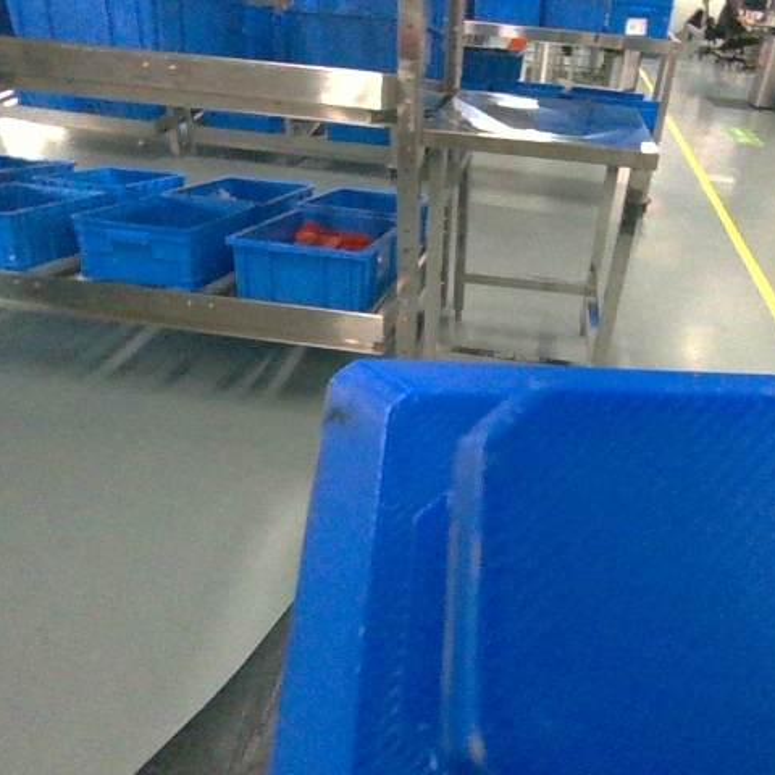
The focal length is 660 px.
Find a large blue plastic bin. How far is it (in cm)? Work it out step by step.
Position in the image: (276, 270)
Opposite edges: (233, 246), (389, 265)
Size in pixels = sqrt((389 - 233)^2 + (265 - 246)^2) = 157 px
True size: about 38.4 cm
Distance = focal length * true size / size in pixels = 660 * 38.4 / 157 = 161.4 cm
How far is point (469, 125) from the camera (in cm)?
157.5
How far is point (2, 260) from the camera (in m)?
1.667
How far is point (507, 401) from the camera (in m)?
0.069
